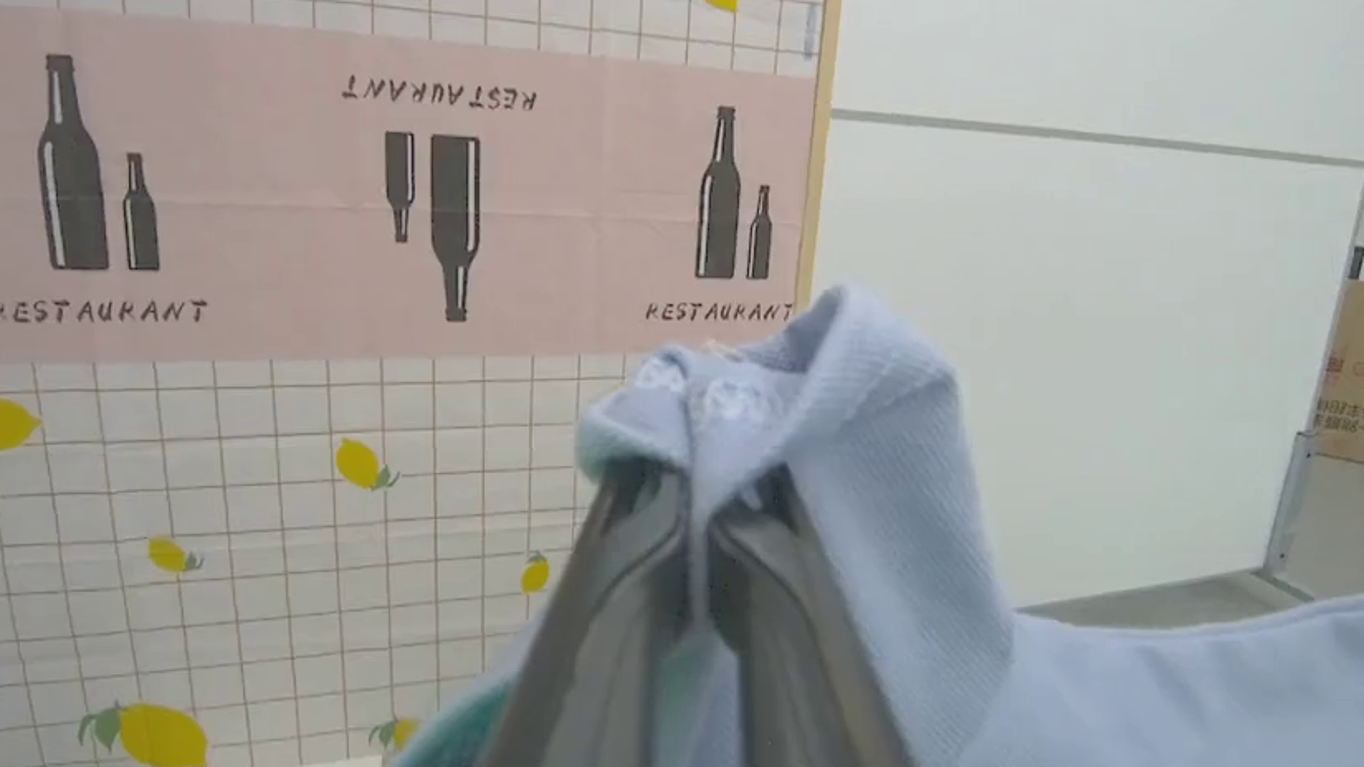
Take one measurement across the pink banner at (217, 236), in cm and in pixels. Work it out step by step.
Actual span ~ 29.4 cm
Endpoints: (217, 23), (217, 357)
Apparent span = 357 - 23 = 334 px
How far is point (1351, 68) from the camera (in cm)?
132.3
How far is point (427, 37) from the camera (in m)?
0.729
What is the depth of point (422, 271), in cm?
78.2
